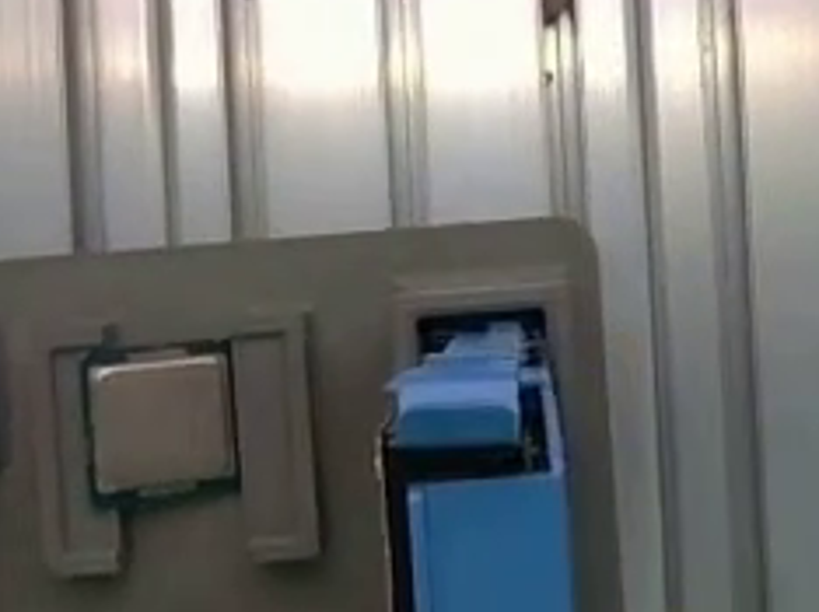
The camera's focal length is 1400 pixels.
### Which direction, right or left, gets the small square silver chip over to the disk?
right

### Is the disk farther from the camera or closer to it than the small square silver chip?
closer

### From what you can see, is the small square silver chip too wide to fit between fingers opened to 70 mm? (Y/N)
N

